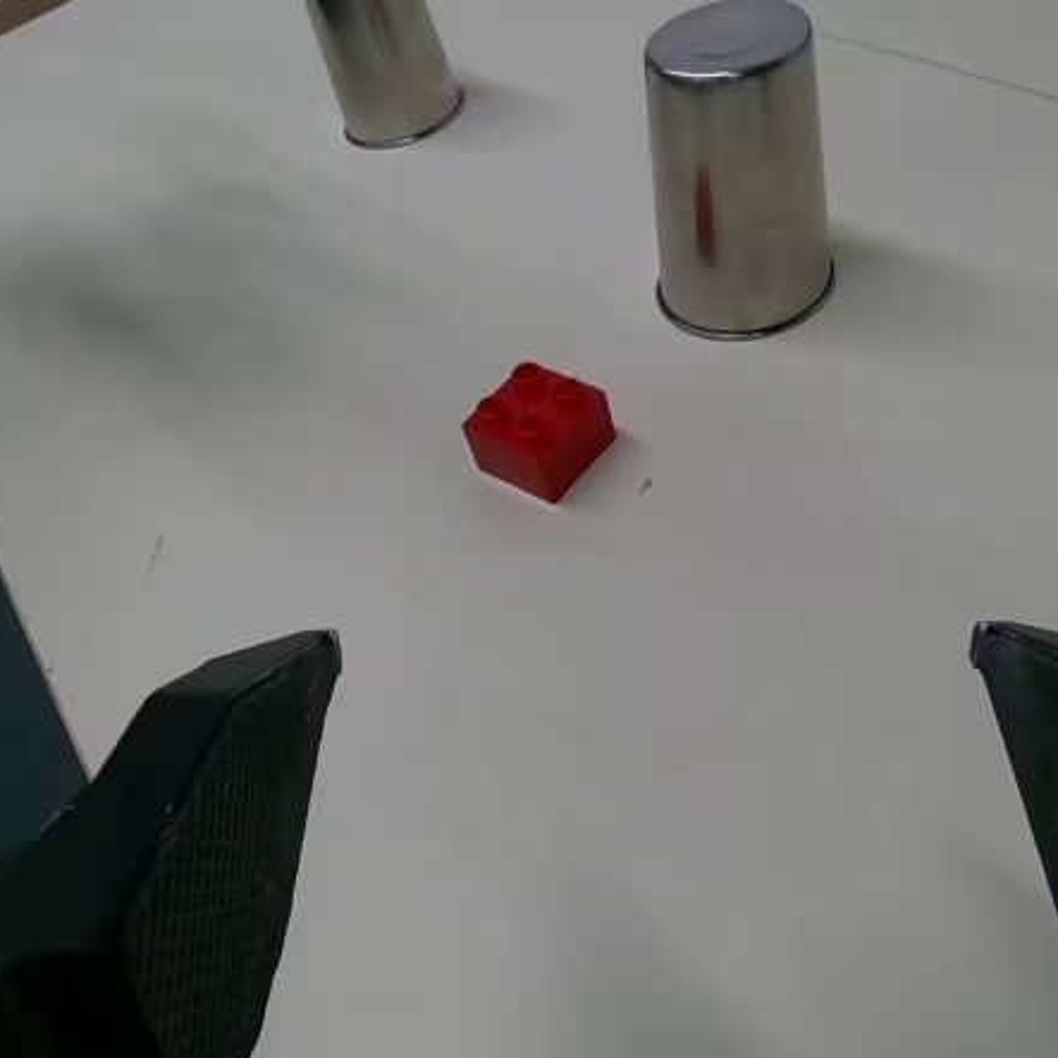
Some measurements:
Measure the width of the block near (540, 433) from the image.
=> Maybe 3.5 centimetres.
